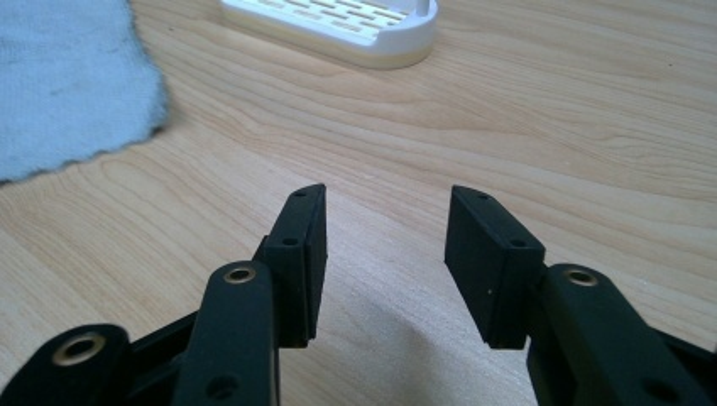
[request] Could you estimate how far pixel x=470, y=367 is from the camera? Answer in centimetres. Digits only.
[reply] 11.7
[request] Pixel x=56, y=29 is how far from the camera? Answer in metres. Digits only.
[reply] 0.264
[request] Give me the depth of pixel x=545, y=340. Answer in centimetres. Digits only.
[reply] 6.8
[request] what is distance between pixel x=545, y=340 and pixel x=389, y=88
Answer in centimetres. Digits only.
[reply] 17.3
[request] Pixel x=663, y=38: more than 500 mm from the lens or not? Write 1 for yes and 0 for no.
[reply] 0
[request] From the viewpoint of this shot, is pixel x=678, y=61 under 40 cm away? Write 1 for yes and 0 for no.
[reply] 1
